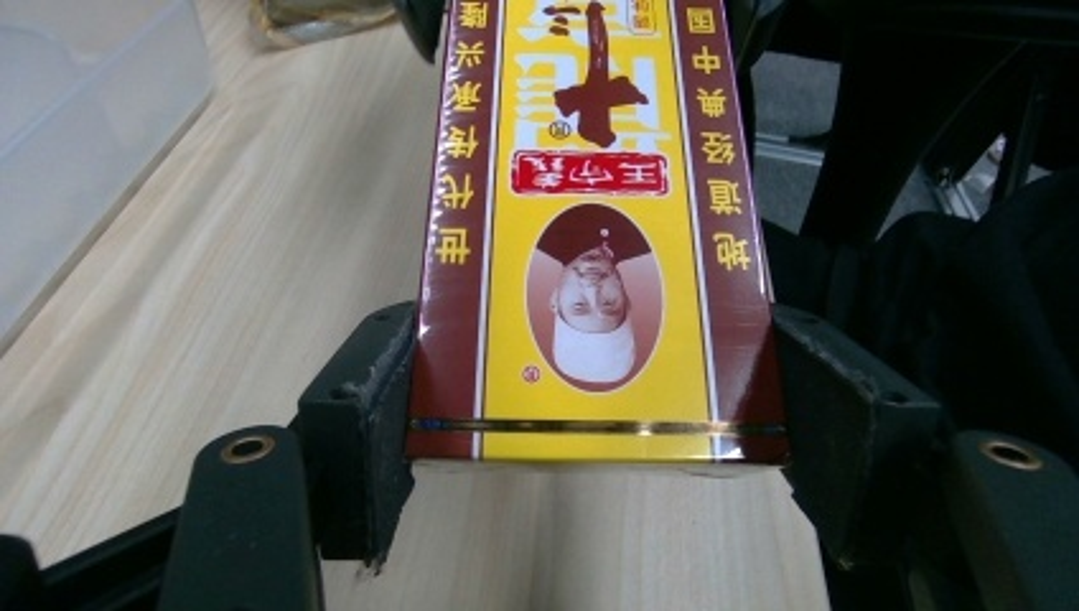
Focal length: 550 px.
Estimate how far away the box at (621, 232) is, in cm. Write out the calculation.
Physical size: about 5.7 cm
Edges: (428, 232), (759, 232)
Size in pixels = 759 - 428 = 331 px
Depth = focal length * physical size / size in pixels = 550 * 5.7 / 331 = 9.5 cm
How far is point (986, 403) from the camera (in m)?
0.218
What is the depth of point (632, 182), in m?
0.099
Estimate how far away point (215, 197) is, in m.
0.228
